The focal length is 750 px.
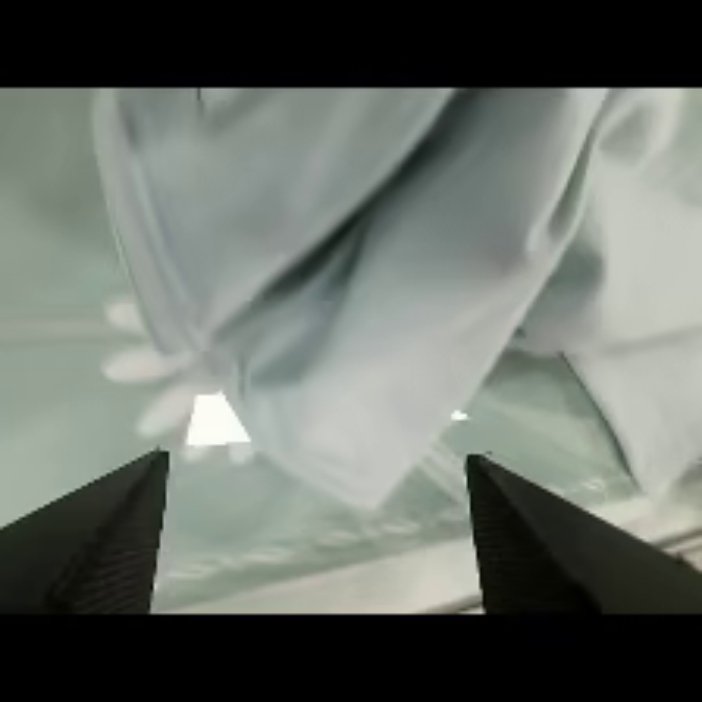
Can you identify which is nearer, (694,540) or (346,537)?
(346,537)

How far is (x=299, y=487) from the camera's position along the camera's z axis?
314 mm

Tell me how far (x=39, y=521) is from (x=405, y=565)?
0.306m

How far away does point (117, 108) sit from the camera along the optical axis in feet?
0.709

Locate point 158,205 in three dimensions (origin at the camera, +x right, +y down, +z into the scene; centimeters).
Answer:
(-5.2, -4.9, 23.3)

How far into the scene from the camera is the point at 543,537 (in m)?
0.088

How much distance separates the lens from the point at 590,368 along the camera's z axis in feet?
1.224

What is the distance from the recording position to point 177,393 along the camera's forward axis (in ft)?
0.866

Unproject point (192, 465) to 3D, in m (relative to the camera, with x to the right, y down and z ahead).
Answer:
(-0.050, 0.038, 0.281)

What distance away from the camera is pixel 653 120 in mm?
319

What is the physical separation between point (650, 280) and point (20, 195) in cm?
28.7

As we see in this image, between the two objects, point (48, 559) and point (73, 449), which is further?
point (73, 449)

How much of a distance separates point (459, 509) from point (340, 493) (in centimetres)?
8.2

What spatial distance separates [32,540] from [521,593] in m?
0.059

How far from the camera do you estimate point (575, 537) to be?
3.48 inches

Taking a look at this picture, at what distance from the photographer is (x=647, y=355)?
392mm

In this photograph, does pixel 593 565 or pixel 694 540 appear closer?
pixel 593 565

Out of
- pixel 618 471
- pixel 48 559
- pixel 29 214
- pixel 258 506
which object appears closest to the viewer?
pixel 48 559

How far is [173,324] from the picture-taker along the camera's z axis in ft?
0.831

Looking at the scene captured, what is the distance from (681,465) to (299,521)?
269 millimetres

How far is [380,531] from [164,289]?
167 mm

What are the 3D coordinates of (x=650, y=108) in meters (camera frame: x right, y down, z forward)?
(0.135, -0.107, 0.315)

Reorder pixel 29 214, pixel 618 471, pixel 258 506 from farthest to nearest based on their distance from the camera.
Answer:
pixel 618 471
pixel 258 506
pixel 29 214
